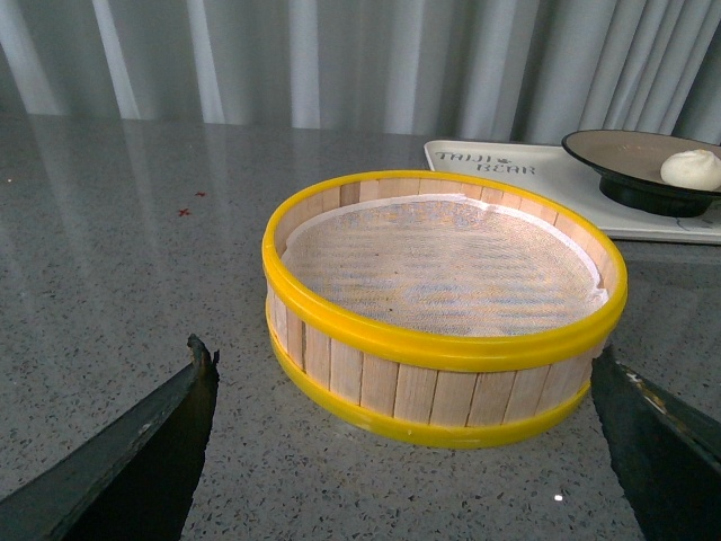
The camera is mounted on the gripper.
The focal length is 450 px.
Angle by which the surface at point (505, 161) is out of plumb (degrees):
88 degrees
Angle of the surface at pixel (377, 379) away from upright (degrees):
1 degree
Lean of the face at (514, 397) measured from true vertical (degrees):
1 degree
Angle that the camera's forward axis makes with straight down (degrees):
58 degrees
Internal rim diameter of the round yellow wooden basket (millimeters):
215 millimetres
